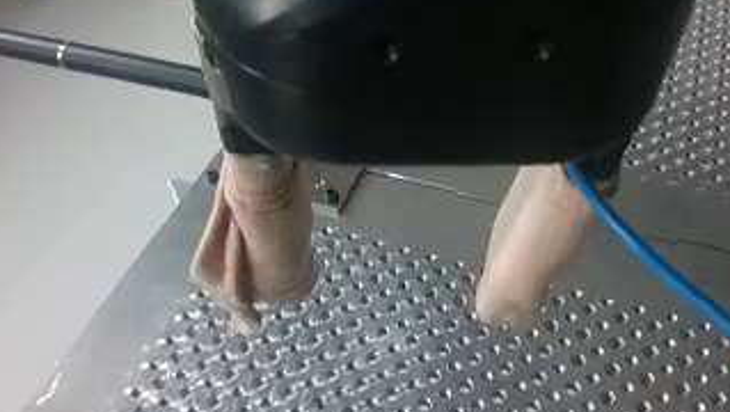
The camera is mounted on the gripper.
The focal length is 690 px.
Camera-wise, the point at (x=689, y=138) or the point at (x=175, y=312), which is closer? the point at (x=175, y=312)
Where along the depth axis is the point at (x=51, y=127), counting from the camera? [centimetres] about 169.3 centimeters
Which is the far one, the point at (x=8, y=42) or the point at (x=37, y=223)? the point at (x=37, y=223)
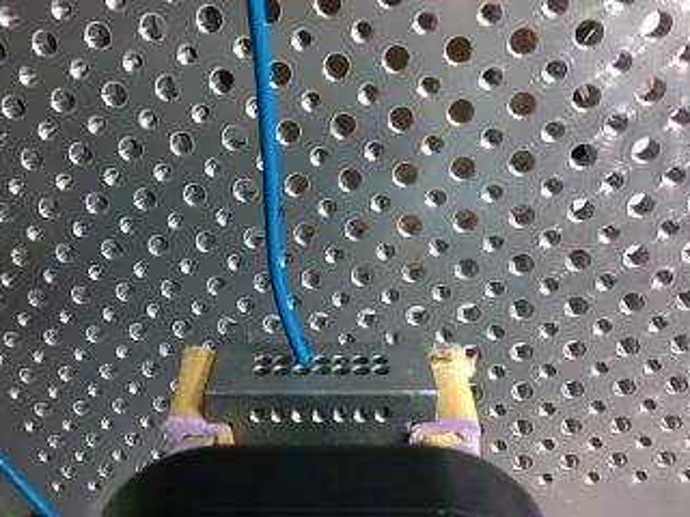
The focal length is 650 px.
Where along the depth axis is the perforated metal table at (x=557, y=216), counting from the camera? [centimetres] about 24.2 centimeters
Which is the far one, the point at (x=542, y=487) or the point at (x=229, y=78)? the point at (x=542, y=487)
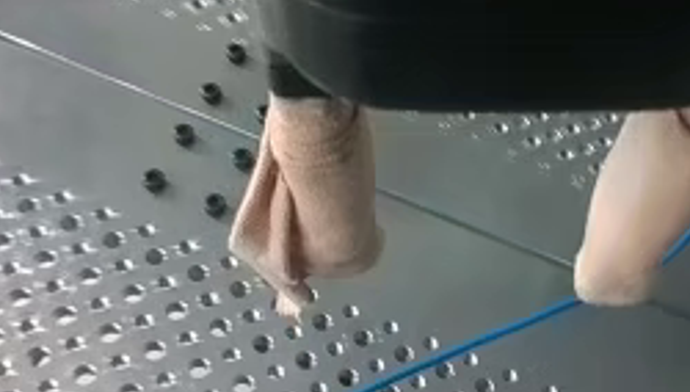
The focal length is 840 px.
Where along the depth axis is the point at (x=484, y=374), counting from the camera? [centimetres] about 38.2 centimeters
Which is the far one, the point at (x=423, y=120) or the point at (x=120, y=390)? the point at (x=423, y=120)
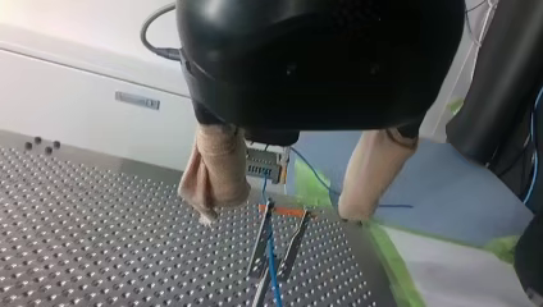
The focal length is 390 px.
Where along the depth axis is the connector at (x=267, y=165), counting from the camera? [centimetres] about 47.9 centimeters
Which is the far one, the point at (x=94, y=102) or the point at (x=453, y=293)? the point at (x=94, y=102)
